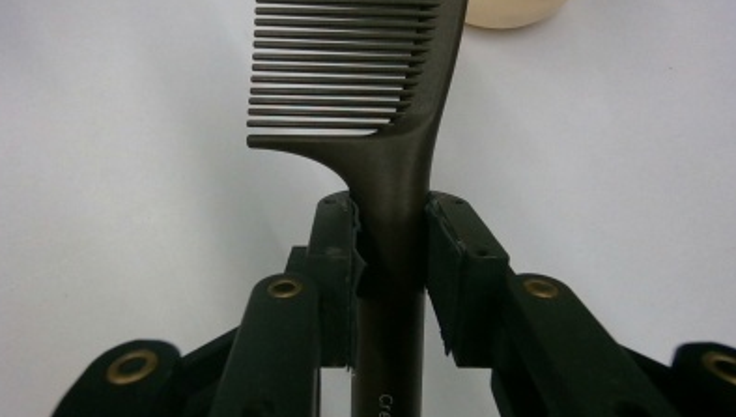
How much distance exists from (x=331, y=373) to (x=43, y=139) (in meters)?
0.162

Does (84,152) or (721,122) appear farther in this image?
(721,122)

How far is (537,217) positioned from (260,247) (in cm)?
12.8

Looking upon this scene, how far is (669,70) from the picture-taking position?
0.763 ft

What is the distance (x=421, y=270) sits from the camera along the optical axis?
9.7 cm

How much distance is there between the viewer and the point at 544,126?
8.28 inches

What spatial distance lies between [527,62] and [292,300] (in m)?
0.207

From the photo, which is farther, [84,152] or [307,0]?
[84,152]

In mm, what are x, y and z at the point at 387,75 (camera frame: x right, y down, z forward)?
(4, -31, 93)

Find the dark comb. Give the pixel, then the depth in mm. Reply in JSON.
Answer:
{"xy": [372, 90], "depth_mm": 94}

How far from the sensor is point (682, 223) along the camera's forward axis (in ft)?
0.666

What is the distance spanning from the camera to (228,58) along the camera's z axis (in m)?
0.199

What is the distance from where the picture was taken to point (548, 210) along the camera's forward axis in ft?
0.643

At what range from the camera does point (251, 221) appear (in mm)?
176

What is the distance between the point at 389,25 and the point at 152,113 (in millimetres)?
142

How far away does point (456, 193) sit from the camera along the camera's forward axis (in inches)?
7.57

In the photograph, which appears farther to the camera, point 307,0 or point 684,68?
point 684,68

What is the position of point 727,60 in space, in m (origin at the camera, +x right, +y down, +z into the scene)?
(0.209, -0.086, 0.240)
